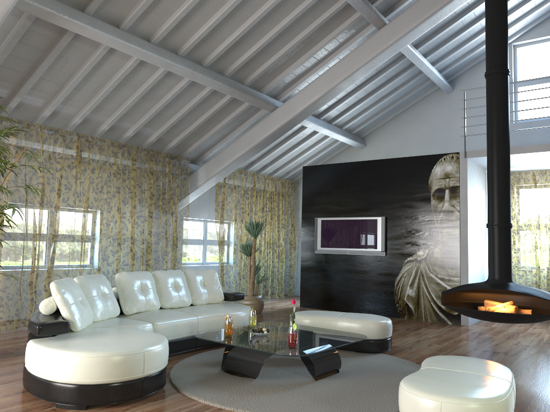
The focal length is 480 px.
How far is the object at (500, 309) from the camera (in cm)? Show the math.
Endpoints: (486, 308), (517, 308)
Actual size ≈ 31.3 cm
Size in the image = 517 − 486 = 31 px
Depth = focal length × actual size / size in the image = 480 × 31.3 / 31 = 484.6 cm
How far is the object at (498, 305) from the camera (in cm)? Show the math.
Endpoints: (484, 305), (517, 307)
Actual size ≈ 34.8 cm
Size in the image = √((517 − 484)² + (307 − 305)²) = 33 px
Depth = focal length × actual size / size in the image = 480 × 34.8 / 33 = 506.2 cm
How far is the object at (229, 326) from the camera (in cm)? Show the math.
Endpoints: (228, 314), (228, 336)
Actual size ≈ 19.2 cm
Size in the image = 336 − 314 = 22 px
Depth = focal length × actual size / size in the image = 480 × 19.2 / 22 = 418.9 cm
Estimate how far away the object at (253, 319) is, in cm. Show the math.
Endpoints: (252, 308), (252, 327)
Actual size ≈ 19.4 cm
Size in the image = 327 − 308 = 19 px
Depth = focal length × actual size / size in the image = 480 × 19.4 / 19 = 490.1 cm
